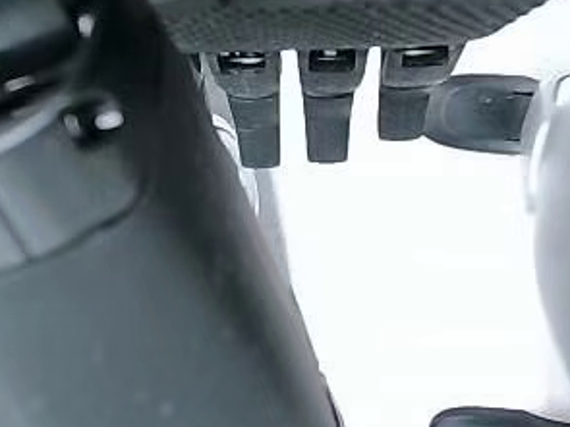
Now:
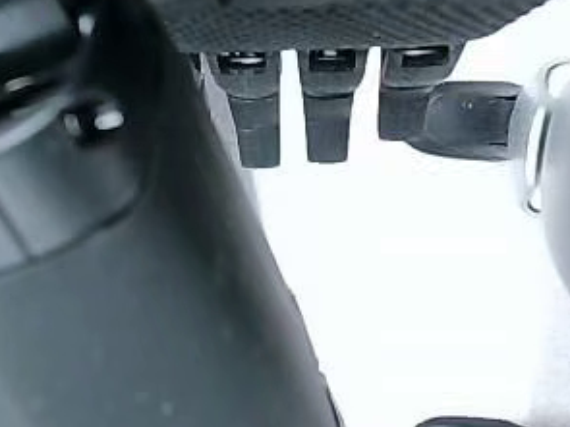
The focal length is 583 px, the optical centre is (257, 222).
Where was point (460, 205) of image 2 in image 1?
[477, 202]
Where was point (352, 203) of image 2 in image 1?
[370, 201]
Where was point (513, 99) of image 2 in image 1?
[529, 95]
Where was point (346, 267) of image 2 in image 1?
[364, 263]
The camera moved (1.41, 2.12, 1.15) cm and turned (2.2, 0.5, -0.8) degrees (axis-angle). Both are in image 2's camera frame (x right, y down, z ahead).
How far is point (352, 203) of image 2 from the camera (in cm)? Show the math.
In image 1: (370, 201)
Lens distortion: small
Corrected for the turn = (370, 201) rotated by (-2.2, -0.5, 0.8) degrees = (365, 225)
Disparity in y = 225 − 203 = 22 px
Pixels from centre = 225 − 222 = 3 px
Depth = (focal length × move down − pixels from centre × move ahead) / disparity = (583 × 2.12 − 3 × 1.15) / 22 = (1235.96 − 3.45) / 22 = 1232.51 / 22 = 56.0 cm
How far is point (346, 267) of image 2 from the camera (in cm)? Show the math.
In image 1: (364, 263)
Lens distortion: small
Corrected for the turn = (364, 263) rotated by (-2.2, -0.5, 0.8) degrees = (358, 287)
Disparity in y = 287 − 267 = 20 px
Pixels from centre = 287 − 222 = 65 px
Depth = (focal length × move down − pixels from centre × move ahead) / disparity = (583 × 2.12 − 65 × 1.15) / 20 = (1235.96 − 74.75) / 20 = 1161.21 / 20 = 58.1 cm
